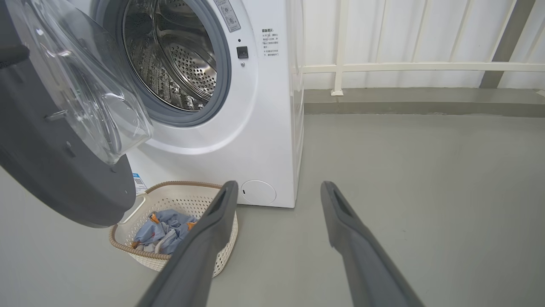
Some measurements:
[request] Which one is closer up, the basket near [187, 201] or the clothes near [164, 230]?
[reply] clothes
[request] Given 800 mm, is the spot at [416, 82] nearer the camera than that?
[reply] Nope.
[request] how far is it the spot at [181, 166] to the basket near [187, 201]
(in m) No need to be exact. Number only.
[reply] 0.11
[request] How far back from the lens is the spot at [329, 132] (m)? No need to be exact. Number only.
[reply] 1.01
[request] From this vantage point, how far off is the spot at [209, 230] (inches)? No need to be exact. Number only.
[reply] 3
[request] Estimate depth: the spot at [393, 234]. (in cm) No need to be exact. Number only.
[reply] 55
